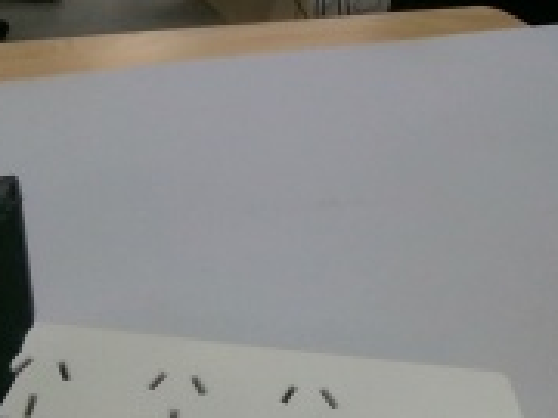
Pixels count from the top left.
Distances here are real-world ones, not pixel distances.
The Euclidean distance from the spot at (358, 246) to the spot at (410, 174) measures 82 mm.
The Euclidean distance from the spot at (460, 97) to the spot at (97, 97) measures 261 mm.
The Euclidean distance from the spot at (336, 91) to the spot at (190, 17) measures 1578 mm.
